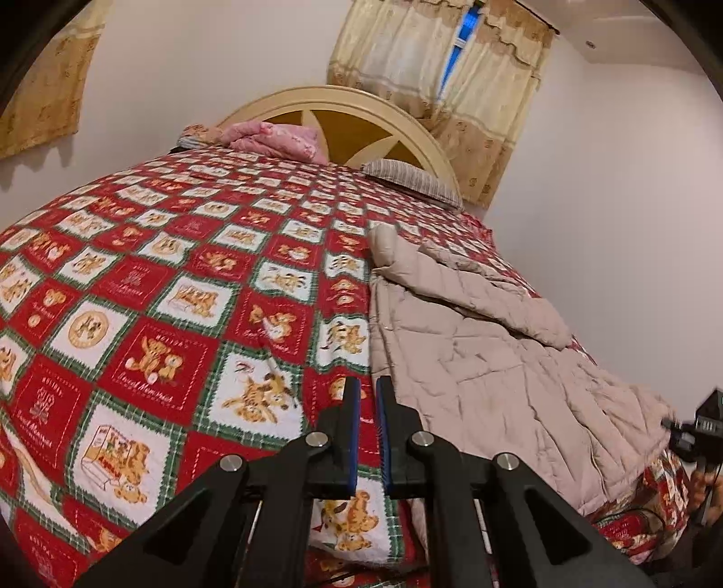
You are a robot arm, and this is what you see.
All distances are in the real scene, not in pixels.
distance between the spot at [450, 278] and the spot at [429, 93]:
167.9 centimeters
distance between the spot at [211, 222] and the spot at [429, 356]:
40.7 centimeters
distance between the spot at [419, 224] and the spot at [583, 377]:
70.1 centimeters
measured depth of the spot at [429, 93]:
138.4 centimeters
depth of the spot at [583, 377]:
35.3 centimeters
the spot at [211, 222] z distance from camera:
41.3 centimeters
